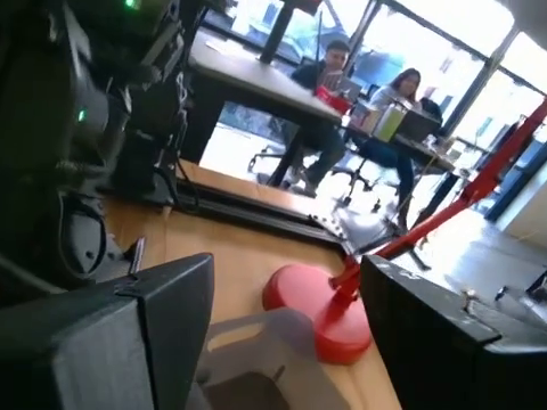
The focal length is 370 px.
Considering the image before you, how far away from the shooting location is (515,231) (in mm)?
4321

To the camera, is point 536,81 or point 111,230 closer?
point 111,230

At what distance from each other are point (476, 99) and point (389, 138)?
6.952 feet

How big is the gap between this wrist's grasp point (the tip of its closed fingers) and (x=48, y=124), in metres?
0.11

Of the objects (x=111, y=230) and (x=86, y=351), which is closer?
(x=86, y=351)

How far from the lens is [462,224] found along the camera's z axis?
4195mm

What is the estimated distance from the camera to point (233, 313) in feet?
1.38

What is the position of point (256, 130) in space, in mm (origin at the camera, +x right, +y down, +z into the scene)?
(-156, -688, 3414)

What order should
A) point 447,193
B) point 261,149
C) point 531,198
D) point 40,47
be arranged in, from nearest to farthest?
point 40,47, point 447,193, point 261,149, point 531,198

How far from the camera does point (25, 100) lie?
5.54 inches

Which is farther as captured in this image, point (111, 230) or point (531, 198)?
point (531, 198)

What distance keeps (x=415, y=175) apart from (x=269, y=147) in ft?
4.24

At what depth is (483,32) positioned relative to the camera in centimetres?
351.9

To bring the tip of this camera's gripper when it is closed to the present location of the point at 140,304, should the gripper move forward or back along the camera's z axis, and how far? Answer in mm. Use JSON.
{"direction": "back", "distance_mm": 48}

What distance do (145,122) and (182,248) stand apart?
0.17m

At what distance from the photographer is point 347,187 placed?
3502 mm

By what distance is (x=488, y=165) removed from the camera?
48.3 cm

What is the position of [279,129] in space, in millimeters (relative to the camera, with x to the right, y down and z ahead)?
(52, -682, 3342)

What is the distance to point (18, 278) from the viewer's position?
0.559ft

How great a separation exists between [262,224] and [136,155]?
222 millimetres

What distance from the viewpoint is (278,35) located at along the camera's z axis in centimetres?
131.4

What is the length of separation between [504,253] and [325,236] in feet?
13.31

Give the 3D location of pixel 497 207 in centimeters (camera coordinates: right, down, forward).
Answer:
(268.4, 3.5, 454.0)

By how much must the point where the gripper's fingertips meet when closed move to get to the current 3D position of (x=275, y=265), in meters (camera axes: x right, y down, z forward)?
(-0.004, 0.070, 0.430)

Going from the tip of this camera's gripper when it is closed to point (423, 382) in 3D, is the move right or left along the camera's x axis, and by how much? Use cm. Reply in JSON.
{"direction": "right", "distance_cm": 2.5}

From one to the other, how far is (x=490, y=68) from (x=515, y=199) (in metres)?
1.59

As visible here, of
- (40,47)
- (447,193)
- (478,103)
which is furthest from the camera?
(478,103)
